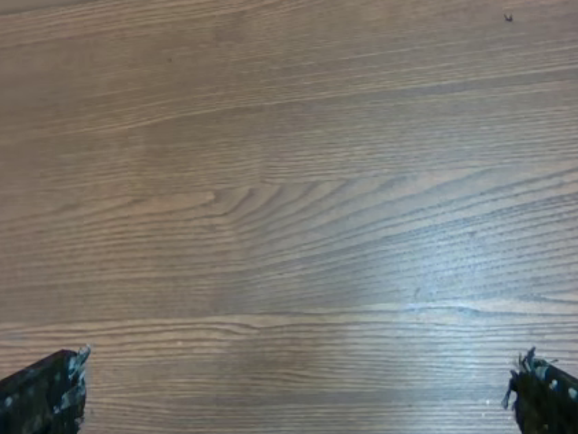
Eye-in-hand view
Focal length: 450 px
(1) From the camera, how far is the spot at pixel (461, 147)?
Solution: It's about 16.6 inches away.
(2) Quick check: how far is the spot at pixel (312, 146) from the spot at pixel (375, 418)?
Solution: The distance is about 10.2 inches.
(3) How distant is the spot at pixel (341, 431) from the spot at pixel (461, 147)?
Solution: roughly 11.1 inches
